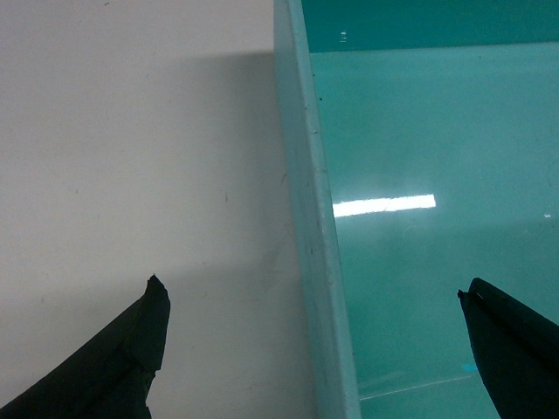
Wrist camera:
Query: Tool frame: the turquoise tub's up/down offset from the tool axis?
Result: up 1.9cm
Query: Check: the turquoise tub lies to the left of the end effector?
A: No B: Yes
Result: A
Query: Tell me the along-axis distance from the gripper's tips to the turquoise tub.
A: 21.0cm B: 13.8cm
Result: B
